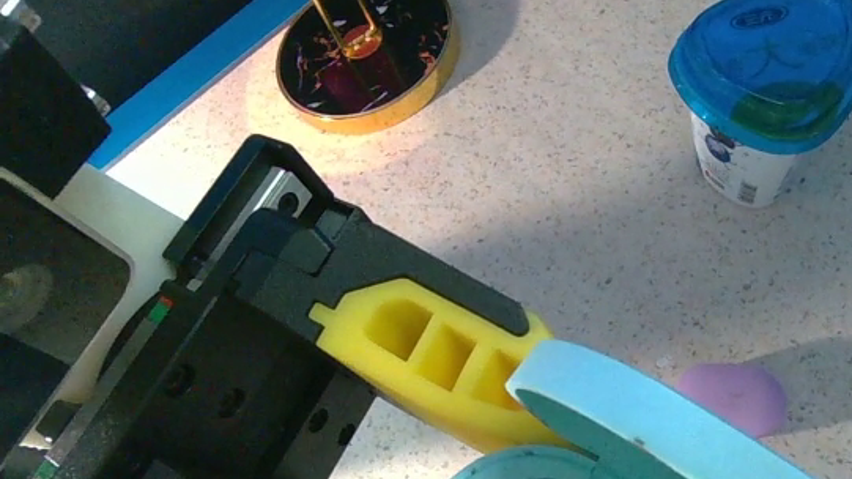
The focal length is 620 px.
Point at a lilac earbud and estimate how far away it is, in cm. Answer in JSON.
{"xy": [733, 396], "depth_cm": 33.5}
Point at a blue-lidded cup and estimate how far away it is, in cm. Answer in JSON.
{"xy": [767, 63], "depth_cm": 32.0}
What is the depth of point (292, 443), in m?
0.146
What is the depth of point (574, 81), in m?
0.467
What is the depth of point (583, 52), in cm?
47.5
